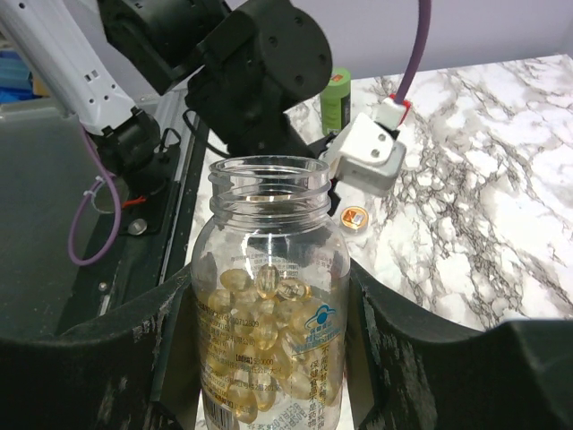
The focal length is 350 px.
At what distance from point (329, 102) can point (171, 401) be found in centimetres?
52.8

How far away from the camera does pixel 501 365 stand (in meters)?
0.04

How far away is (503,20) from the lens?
0.67m

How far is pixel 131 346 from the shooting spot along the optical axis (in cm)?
6.9

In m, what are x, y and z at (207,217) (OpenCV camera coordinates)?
(-0.126, 0.001, 0.543)

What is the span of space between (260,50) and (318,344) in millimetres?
172

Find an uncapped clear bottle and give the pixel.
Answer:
(269, 270)

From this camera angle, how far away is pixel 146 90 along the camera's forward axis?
2.530 ft

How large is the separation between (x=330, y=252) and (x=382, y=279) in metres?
0.36

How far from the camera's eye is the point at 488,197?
19.64 inches

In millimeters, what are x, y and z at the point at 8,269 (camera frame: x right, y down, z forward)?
(-427, 80, 528)

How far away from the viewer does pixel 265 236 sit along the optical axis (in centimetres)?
9.6

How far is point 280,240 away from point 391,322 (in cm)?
3.6

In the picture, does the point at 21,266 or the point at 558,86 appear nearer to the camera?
the point at 21,266

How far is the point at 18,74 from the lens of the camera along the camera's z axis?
1.68 metres

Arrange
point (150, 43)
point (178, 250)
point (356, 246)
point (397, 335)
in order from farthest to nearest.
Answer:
point (178, 250)
point (356, 246)
point (150, 43)
point (397, 335)

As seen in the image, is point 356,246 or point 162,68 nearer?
point 162,68

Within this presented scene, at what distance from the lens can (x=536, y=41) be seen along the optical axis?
2.302ft
